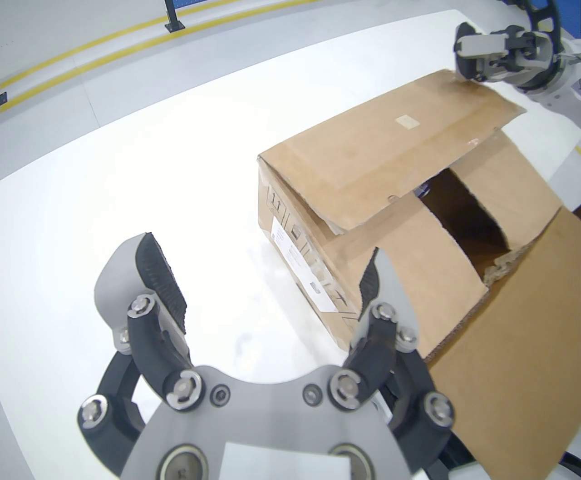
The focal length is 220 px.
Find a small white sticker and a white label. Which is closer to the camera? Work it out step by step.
Small white sticker: at (406, 120), depth: about 23.6 cm
White label: at (277, 229), depth: about 27.3 cm
Compare the depths: 23.6 < 27.3
Answer: small white sticker
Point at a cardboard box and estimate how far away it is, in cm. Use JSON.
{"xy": [336, 190], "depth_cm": 19.5}
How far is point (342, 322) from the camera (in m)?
0.24
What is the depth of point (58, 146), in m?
1.28
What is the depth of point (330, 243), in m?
0.20
